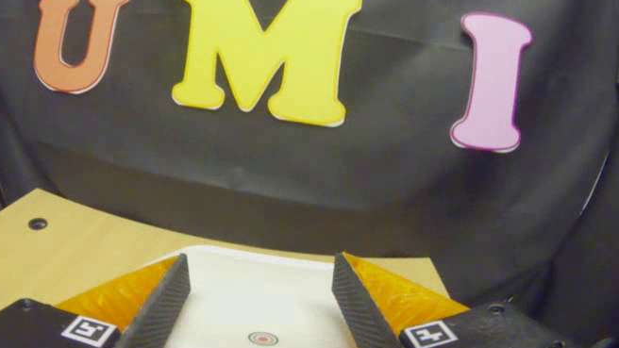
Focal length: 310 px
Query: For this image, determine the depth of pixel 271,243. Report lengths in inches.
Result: 27.7 in
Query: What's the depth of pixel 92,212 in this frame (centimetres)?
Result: 65.7 cm
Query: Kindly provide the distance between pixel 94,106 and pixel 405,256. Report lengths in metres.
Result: 0.864 m
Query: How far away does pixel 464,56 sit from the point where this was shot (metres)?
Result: 0.486 m
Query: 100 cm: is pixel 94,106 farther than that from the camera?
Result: Nope
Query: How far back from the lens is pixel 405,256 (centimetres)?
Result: 72.9 cm
